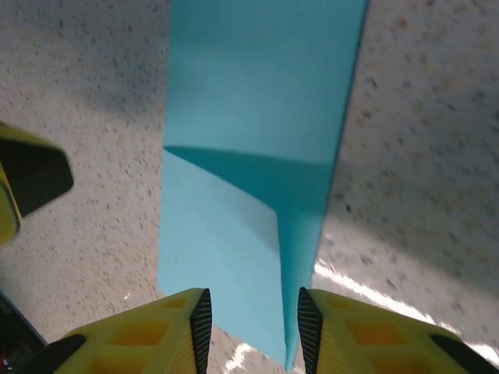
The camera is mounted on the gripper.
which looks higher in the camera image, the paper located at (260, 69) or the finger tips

the paper located at (260, 69)

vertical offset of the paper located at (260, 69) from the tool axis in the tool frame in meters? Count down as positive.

-0.061

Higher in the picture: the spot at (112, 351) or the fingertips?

the fingertips

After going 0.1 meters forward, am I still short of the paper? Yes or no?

no

